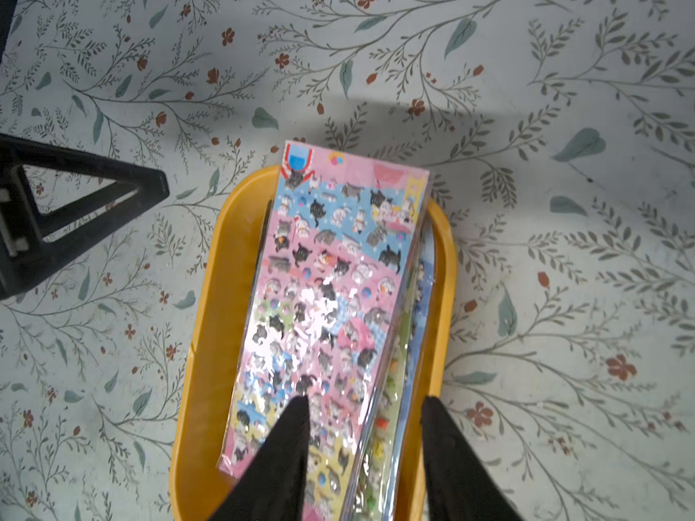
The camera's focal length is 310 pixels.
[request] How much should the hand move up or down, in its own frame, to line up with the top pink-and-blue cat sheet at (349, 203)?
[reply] Up by 2.1 cm.
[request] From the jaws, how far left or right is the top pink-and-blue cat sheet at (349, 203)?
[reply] Left by 1.2 cm.
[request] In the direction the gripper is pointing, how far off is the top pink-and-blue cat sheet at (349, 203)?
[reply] 11.1 cm.
